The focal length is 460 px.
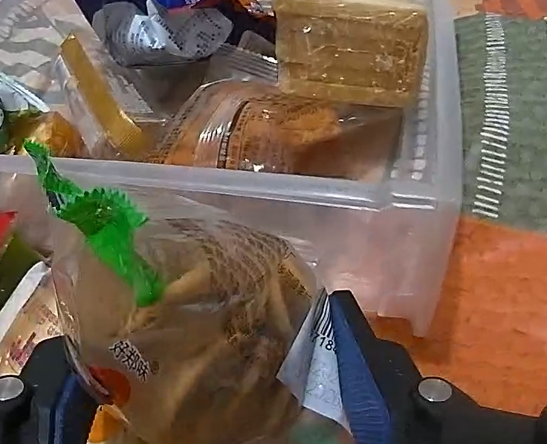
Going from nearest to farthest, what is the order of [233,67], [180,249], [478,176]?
[180,249]
[478,176]
[233,67]

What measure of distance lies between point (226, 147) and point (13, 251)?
0.087m

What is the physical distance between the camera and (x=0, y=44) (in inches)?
12.01

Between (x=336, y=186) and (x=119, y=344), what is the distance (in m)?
0.051

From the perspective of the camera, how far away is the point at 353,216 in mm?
93

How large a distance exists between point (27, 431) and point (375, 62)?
5.76 inches

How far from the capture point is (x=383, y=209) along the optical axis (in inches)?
3.44

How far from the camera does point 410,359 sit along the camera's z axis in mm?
90

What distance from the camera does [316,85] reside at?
0.157m

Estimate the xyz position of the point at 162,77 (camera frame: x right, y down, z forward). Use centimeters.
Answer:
(-5.1, -6.7, 20.3)

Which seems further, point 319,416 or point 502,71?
point 502,71

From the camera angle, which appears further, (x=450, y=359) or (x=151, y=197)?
(x=450, y=359)

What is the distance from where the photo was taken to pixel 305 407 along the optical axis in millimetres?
98

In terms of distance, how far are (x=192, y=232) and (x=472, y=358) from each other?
0.098 metres

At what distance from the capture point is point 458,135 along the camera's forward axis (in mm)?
88

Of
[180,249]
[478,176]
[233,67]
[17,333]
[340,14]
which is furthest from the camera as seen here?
[233,67]

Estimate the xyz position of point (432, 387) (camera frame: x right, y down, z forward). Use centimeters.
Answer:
(3.1, 3.2, 8.0)

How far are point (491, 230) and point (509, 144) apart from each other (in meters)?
0.036

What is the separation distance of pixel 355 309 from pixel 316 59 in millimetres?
89

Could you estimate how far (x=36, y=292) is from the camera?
0.415 feet

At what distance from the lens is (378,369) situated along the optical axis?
0.086 metres

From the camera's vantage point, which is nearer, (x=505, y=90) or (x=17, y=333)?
(x=17, y=333)

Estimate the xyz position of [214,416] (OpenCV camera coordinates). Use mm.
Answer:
(-11, 40, 87)
